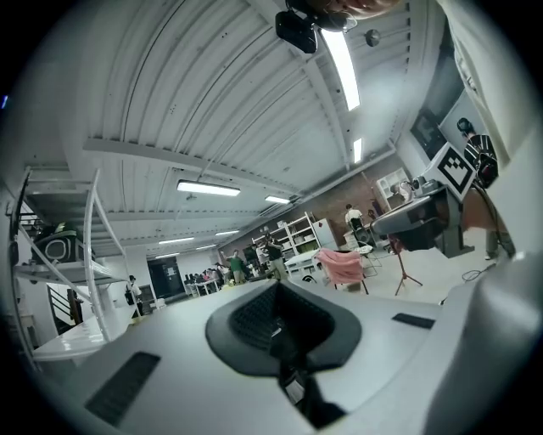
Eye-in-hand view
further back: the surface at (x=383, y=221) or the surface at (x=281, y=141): The surface at (x=281, y=141).
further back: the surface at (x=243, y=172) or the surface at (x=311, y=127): The surface at (x=243, y=172).
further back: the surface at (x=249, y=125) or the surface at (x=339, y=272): The surface at (x=339, y=272).
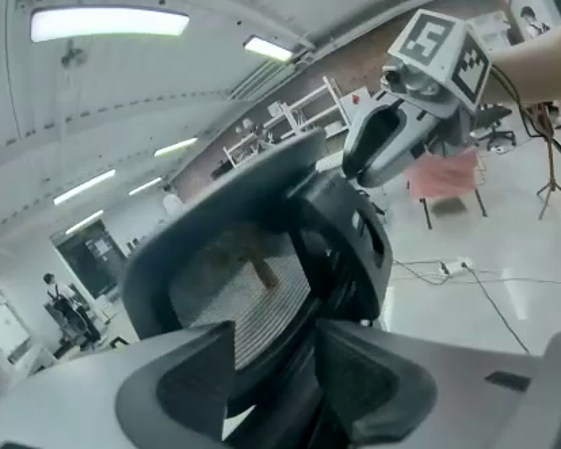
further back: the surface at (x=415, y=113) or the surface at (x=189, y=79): The surface at (x=189, y=79).
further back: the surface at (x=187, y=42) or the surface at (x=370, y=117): The surface at (x=187, y=42).
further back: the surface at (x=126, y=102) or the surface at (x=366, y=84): The surface at (x=366, y=84).
